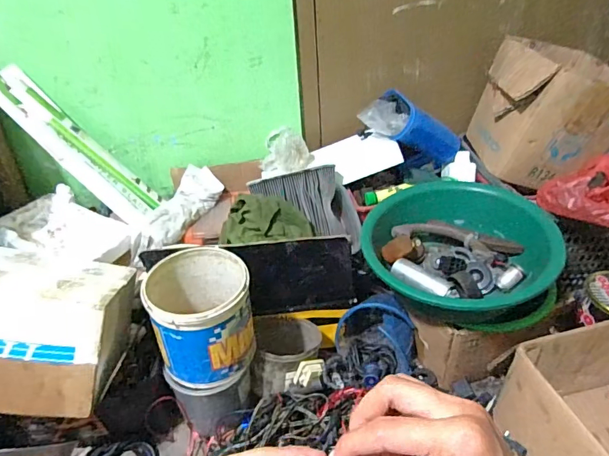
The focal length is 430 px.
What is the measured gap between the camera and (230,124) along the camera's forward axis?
42.98 inches

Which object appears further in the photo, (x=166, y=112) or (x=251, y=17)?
(x=166, y=112)

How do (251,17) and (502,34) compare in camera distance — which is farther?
(502,34)

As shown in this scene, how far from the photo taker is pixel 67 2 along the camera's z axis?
87.7 cm

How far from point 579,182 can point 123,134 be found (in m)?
1.021

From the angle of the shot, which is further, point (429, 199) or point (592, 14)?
point (592, 14)

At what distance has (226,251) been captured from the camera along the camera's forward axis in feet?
2.675

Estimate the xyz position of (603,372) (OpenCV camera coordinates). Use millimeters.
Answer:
(641, 311, 921)

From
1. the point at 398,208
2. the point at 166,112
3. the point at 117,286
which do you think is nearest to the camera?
the point at 117,286

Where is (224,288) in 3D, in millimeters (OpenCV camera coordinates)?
(-166, 125, 892)

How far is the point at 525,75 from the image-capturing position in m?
0.891

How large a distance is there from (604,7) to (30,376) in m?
1.477

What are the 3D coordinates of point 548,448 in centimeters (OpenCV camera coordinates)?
(39.0, 35.3, 68.8)

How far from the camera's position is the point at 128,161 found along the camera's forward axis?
43.77 inches

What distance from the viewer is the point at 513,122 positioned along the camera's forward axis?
93.8 cm

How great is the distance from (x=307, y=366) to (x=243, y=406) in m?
0.155

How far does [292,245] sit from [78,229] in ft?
1.693

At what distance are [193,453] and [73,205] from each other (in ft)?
2.015

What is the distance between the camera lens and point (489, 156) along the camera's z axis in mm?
1015

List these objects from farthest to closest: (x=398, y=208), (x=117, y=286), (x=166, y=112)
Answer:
1. (x=166, y=112)
2. (x=398, y=208)
3. (x=117, y=286)

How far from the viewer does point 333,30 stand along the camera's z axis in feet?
3.356

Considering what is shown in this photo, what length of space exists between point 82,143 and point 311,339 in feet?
2.245

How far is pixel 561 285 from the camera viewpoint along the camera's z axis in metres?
0.909
